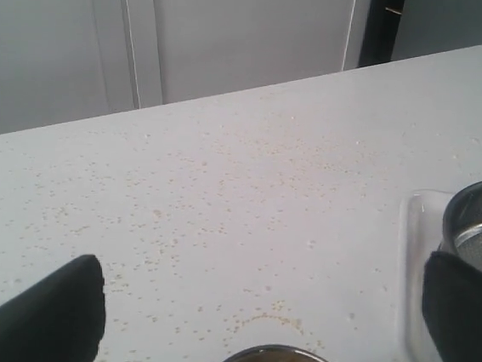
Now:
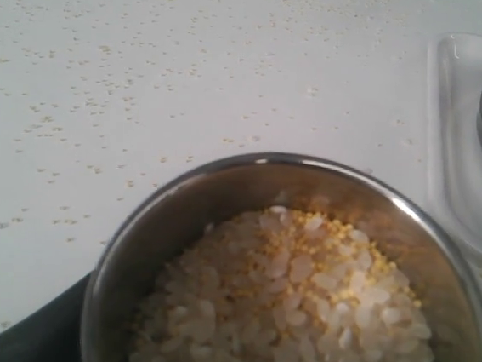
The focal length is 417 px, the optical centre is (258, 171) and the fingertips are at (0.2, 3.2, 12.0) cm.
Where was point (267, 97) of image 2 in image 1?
[276, 251]
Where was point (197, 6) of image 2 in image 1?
[224, 169]
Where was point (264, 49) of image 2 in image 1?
[275, 206]
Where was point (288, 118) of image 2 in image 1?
[292, 269]
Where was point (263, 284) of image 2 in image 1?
out of view
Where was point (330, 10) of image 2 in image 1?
[326, 167]
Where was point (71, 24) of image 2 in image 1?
[132, 191]
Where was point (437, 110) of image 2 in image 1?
[404, 263]
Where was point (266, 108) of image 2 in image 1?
[275, 260]
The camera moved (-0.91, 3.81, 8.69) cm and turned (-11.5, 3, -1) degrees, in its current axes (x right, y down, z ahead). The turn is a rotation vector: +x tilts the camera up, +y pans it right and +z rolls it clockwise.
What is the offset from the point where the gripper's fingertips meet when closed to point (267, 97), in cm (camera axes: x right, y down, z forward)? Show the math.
In image 1: (276, 251)
Lens distortion: small
Without the rotation = (276, 251) rotated by (11.5, -3, 1) degrees = (253, 166)
Shift in y = 166 - 97 = 69 px
Pixels from centre = 166 - 171 = -5 px
Depth = (focal length * move down - pixels from centre * move ahead) / shift = (417 * 3.81 - (-5) * 8.69) / 69 = (1588.77 - (-43.45)) / 69 = 1632.22 / 69 = 23.7 cm
Right of the camera = (x - centre x) * depth / focal length = (267 - 258) * 23.7 / 417 = 0.5 cm
Down from the camera = (y - centre y) * depth / focal length = (97 - 171) * 23.7 / 417 = -4.2 cm
From the fingertips = (right, down, depth) - fingertips = (0.5, -4.2, 23.7) - (0.2, 3.2, 12.0) = (0.3, -7.4, 11.7) cm
Between the fingers? no
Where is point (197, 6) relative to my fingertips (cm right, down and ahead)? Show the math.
In image 1: (224, 169)
Lens distortion: small
Without the rotation = (224, 169) rotated by (11.5, -3, 1) degrees = (202, 83)
Shift in y = 83 - 6 = 77 px
Pixels from centre = 83 - 171 = -88 px
Depth = (focal length * move down - pixels from centre * move ahead) / shift = (417 * 3.81 - (-88) * 8.69) / 77 = (1588.77 - (-764.72)) / 77 = 2353.49 / 77 = 30.6 cm
Right of the camera ~ -4.4 cm
Down from the camera ~ -11.9 cm
From the fingertips = (right, down, depth) - fingertips = (-4.4, -11.9, 30.6) - (0.2, 3.2, 12.0) = (-4.6, -15.1, 18.6) cm
Between the fingers? no
